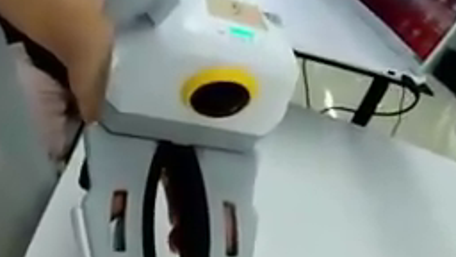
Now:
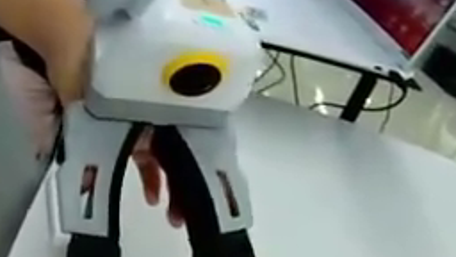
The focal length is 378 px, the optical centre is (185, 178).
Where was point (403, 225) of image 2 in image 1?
[414, 230]
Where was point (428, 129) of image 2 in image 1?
[437, 132]
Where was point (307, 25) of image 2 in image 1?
[319, 29]
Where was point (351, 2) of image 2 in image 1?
[363, 6]
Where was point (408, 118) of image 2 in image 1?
[419, 122]
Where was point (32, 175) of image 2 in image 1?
[47, 177]
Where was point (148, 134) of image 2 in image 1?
moved
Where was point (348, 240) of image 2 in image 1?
[360, 244]
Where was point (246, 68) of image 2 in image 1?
moved
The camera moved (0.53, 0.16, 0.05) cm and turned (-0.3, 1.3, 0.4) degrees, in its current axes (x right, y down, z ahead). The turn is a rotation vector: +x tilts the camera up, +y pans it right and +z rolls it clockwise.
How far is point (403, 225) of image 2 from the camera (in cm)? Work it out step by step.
Same point in image 1: (414, 230)
Lens distortion: too large to triangulate
Estimated depth ≈ 44.1 cm
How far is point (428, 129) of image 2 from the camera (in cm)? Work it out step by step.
Same point in image 1: (437, 132)
Lens distortion: too large to triangulate
Estimated depth ≈ 268.1 cm
